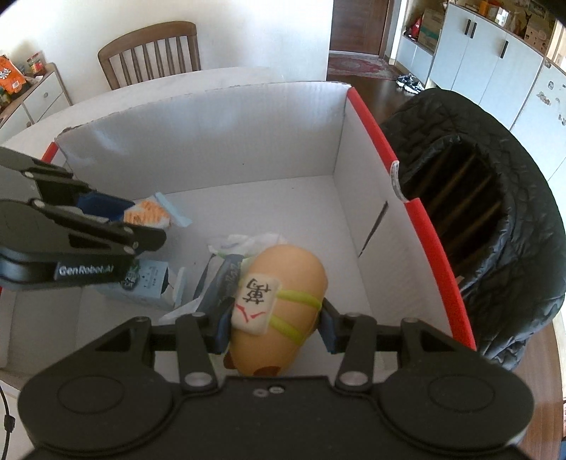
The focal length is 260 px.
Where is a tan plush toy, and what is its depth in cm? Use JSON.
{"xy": [287, 280], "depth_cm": 11.6}
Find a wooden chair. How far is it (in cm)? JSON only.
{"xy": [147, 35], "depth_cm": 71.8}
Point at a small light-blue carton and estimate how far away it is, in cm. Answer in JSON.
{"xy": [152, 283], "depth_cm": 17.9}
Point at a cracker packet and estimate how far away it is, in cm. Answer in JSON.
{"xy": [152, 212], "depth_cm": 18.9}
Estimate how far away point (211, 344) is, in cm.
9.1
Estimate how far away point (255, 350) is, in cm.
10.6
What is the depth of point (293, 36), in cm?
87.5
